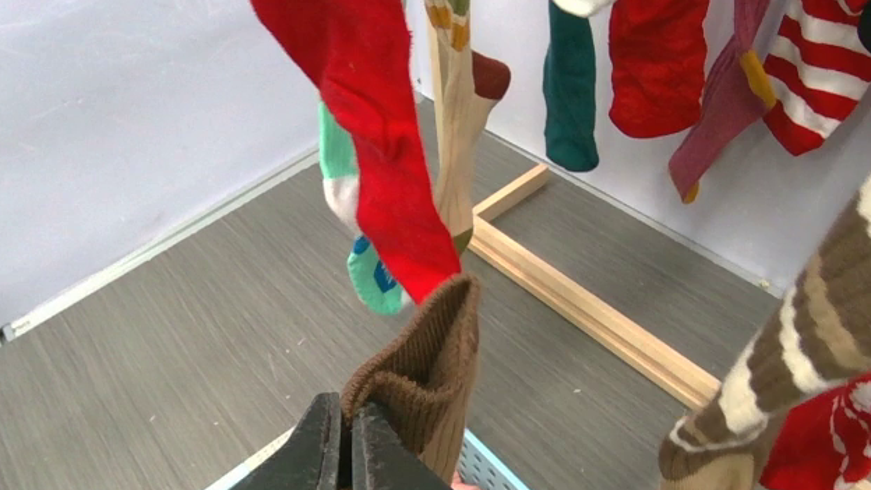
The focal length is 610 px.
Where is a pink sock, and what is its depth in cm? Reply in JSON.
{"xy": [732, 104], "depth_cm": 47.4}
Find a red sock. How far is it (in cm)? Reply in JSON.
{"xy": [658, 34], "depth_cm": 47.2}
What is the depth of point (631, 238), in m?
0.636
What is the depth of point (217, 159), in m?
0.828
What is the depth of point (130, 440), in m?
0.587
